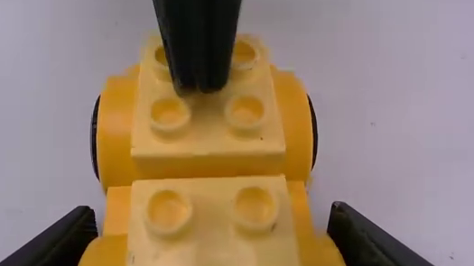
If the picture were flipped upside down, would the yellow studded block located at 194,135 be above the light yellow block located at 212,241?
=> no
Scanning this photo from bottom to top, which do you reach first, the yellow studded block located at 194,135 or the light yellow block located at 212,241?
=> the light yellow block
